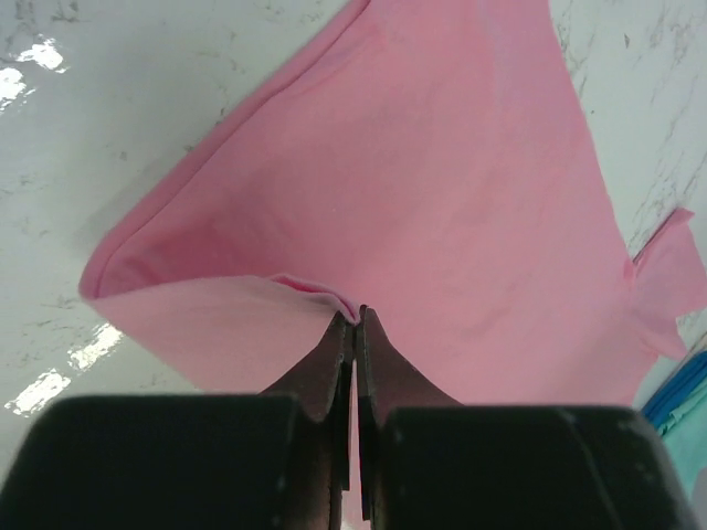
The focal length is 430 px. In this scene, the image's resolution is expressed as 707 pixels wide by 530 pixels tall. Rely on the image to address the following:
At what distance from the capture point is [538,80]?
0.312m

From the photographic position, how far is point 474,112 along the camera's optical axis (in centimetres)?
29.1

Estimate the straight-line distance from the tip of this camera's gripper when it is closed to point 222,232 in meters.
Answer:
0.114

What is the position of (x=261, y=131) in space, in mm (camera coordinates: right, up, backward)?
(-51, 70, -225)

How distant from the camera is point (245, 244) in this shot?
0.239 meters

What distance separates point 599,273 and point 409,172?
0.282 meters

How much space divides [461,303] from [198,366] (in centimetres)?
20.3

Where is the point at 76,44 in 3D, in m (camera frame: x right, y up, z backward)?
(-0.118, 0.092, -0.178)

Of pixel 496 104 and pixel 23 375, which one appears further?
pixel 496 104

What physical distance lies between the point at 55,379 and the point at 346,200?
0.181 metres

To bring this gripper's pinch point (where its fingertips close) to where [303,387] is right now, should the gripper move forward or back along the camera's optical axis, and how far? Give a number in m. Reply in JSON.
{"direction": "back", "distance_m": 0.064}

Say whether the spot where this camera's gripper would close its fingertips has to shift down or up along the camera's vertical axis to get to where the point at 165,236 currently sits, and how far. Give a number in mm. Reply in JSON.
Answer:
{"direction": "up", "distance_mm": 34}

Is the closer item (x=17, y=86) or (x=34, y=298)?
(x=17, y=86)

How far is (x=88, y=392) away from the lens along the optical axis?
0.742 ft

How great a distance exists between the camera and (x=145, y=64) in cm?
19.2

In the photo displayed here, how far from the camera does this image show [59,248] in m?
0.198

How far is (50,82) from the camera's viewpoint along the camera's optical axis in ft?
0.581

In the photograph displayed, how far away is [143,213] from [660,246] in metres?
0.539

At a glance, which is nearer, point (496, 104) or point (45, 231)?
point (45, 231)

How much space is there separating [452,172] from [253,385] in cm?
19.0

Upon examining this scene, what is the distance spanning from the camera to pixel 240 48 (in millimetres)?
210

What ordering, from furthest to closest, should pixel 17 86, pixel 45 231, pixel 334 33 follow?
pixel 334 33, pixel 45 231, pixel 17 86

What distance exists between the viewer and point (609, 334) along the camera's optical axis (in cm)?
50.3

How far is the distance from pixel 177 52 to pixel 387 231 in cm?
15.5

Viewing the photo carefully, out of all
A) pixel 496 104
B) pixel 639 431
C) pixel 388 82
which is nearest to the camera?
pixel 639 431

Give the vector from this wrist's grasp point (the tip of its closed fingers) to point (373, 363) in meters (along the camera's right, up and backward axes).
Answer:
(0.005, -0.003, 0.051)

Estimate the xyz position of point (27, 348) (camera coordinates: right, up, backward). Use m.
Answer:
(-0.159, -0.039, -0.205)
